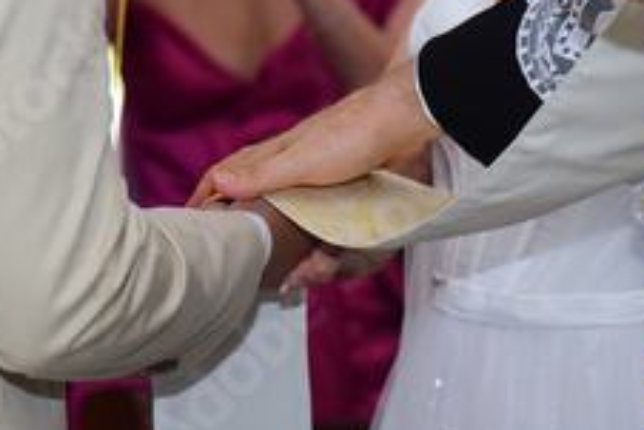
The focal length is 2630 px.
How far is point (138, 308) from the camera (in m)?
1.633
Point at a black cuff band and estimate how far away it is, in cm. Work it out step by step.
Pixel: (480, 81)
Edge pixels: (477, 158), (483, 12)
Size in the image = √((483 − 477)² + (158 − 12)²) = 146 px
Physical size ≈ 9.6 cm
Distance = focal length × physical size ÷ size in the image = 2630 × 9.6 ÷ 146 = 172.9 cm
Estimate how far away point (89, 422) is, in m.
2.899
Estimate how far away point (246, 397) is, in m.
1.870
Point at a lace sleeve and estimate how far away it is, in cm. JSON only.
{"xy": [559, 24], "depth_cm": 169.5}
